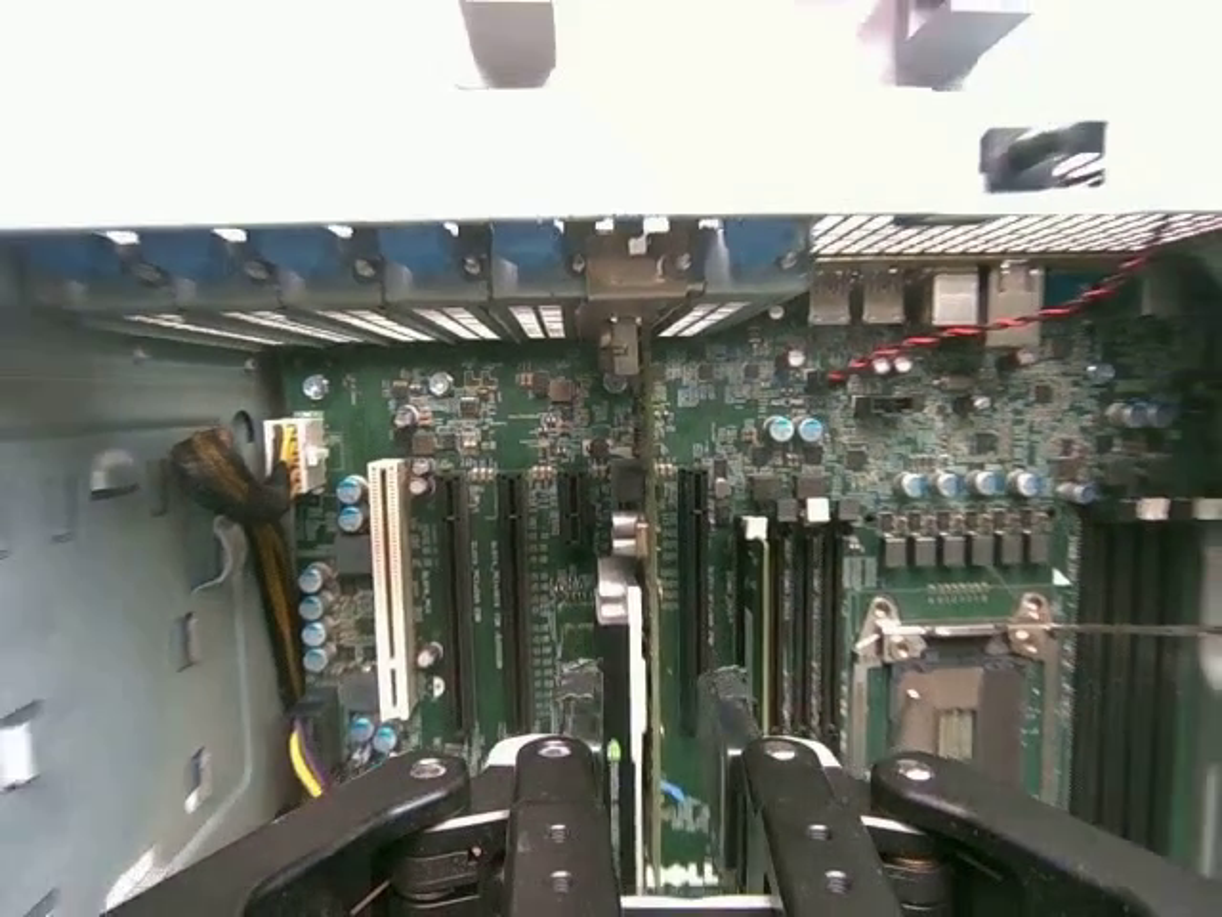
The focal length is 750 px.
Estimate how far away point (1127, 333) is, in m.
0.262
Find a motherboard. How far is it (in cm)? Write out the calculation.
Position in the image: (860, 543)
Opposite edges: (302, 648), (1123, 527)
Size in pixels = √((1123 - 302)² + (648 - 527)²) = 830 px
Actual size ≈ 29.2 cm
Distance from the camera = focal length × actual size / size in pixels = 750 × 29.2 / 830 = 26.4 cm
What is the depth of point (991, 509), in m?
0.264
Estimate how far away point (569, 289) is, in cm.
14.6
